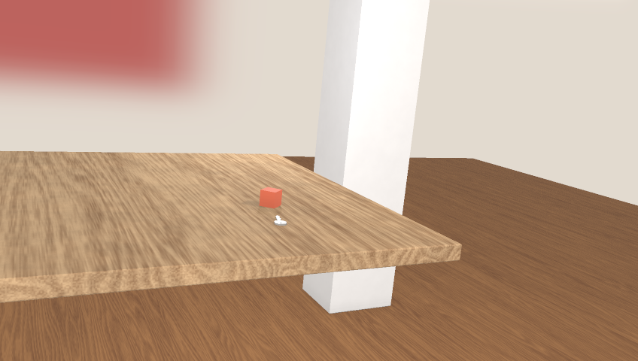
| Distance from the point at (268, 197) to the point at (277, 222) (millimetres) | 107 |
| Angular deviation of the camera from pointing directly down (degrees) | 78 |
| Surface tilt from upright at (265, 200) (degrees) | 0 |
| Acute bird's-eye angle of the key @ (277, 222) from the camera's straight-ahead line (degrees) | 12 |
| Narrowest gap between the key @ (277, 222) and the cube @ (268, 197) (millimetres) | 55 |
